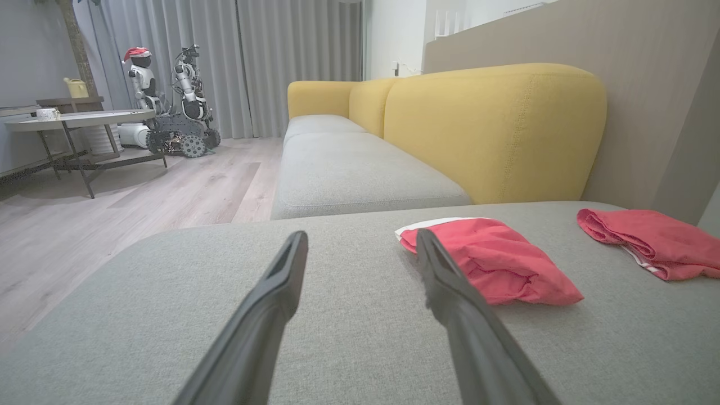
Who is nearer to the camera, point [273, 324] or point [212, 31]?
point [273, 324]
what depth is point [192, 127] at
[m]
2.62 m
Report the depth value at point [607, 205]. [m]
0.66 m
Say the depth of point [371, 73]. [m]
3.02 m
